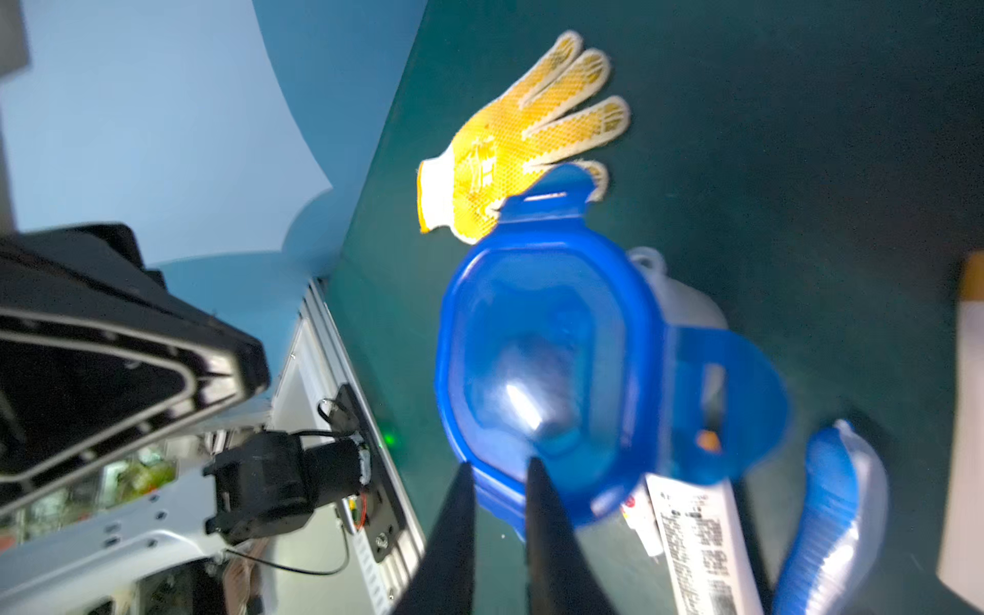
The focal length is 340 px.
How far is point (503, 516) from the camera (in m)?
0.111
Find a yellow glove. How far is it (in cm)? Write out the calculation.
Location: (507, 146)
Edges: (435, 227), (609, 67)
Size in the image = sqrt((609 - 435)**2 + (227 - 67)**2) = 236 px
Physical size ~ 20.8 cm
Distance from the camera = focal length * physical size / size in the image = 340 * 20.8 / 236 = 30.0 cm
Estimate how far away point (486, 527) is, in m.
0.297
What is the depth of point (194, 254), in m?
0.478
